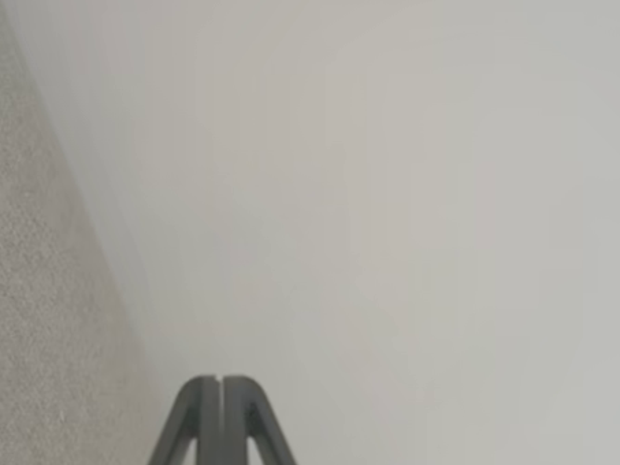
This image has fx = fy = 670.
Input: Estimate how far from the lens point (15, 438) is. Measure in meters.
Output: 0.251
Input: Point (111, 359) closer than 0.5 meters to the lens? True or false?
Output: true
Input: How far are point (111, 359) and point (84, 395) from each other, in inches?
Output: 2.1
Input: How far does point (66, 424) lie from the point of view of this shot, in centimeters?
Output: 29.7
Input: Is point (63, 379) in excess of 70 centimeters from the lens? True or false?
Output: false
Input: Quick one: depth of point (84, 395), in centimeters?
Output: 32.3
